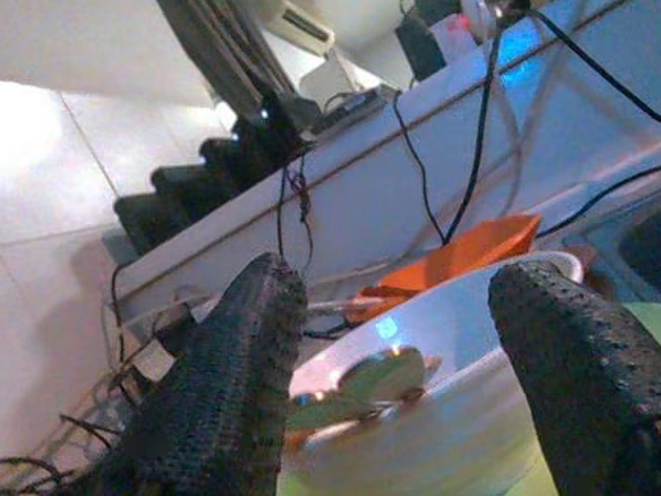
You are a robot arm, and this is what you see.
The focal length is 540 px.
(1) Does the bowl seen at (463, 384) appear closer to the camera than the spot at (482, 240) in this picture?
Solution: Yep
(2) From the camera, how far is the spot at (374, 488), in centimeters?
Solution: I'd say 17.2 centimeters.
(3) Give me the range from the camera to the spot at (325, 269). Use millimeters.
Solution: Estimated at 708 millimeters.
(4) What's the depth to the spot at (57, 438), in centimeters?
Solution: Roughly 65.7 centimeters.
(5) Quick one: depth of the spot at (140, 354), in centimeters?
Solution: The camera is 65.5 centimeters from the spot at (140, 354).
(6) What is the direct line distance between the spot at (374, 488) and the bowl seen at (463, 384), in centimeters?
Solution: ~4.9 centimeters
